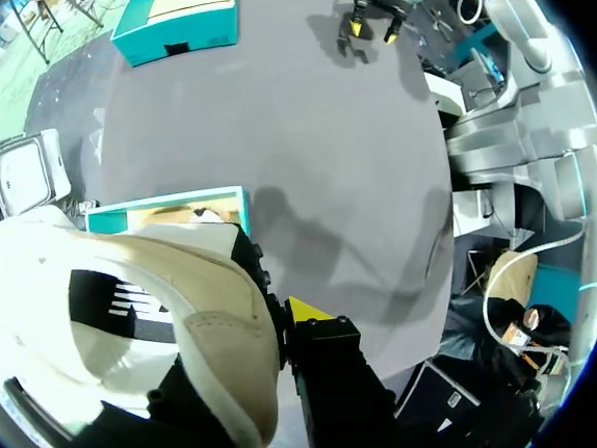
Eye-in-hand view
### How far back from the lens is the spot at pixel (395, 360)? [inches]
The spot at pixel (395, 360) sits about 22.8 inches away.

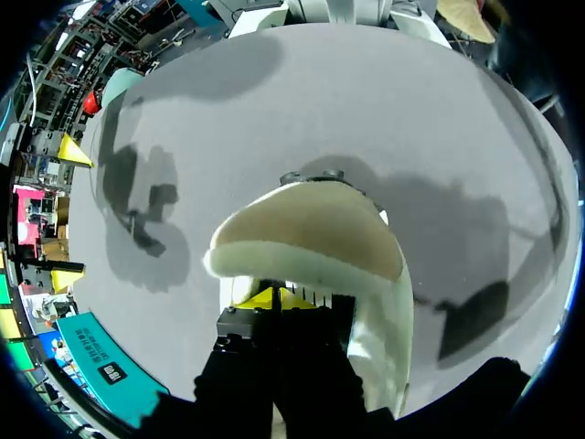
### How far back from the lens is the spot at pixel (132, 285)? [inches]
The spot at pixel (132, 285) sits about 8.4 inches away.

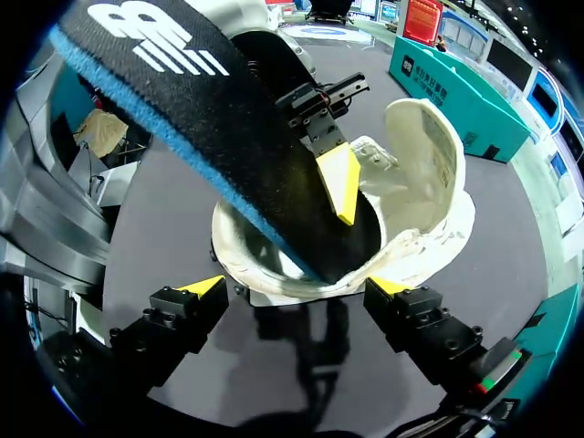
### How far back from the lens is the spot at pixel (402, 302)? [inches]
The spot at pixel (402, 302) sits about 2.4 inches away.

